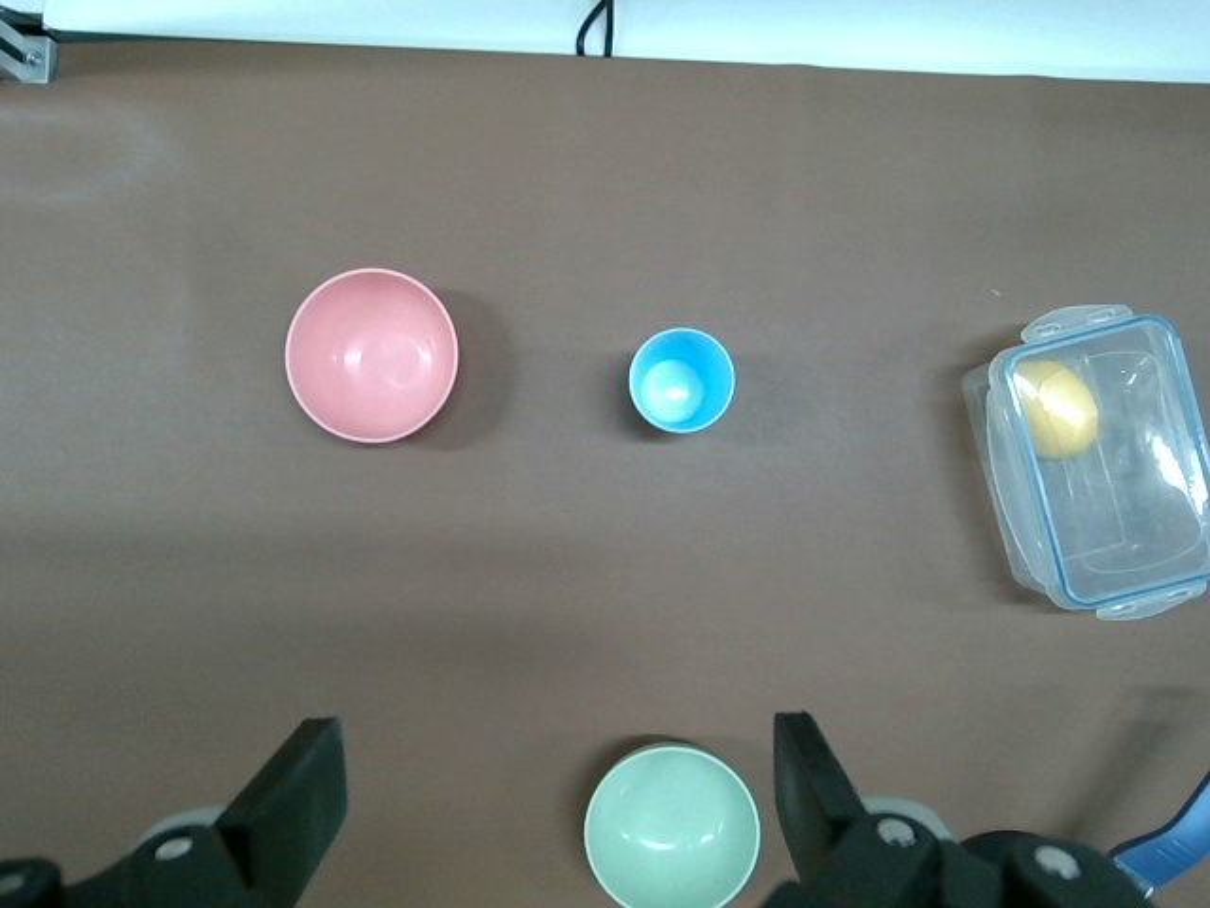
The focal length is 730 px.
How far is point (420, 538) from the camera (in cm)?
61.5
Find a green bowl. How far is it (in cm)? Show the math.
Location: (674, 821)
Edges: (585, 825), (759, 825)
Apparent span = 759 − 585 = 174 px
Physical span ≈ 13.8 cm
Depth = focal length × physical span ÷ apparent span = 730 × 13.8 ÷ 174 = 57.9 cm
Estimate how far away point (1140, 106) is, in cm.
61.7
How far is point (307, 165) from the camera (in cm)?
62.1
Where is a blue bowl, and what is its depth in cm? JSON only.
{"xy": [683, 373], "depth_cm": 61.3}
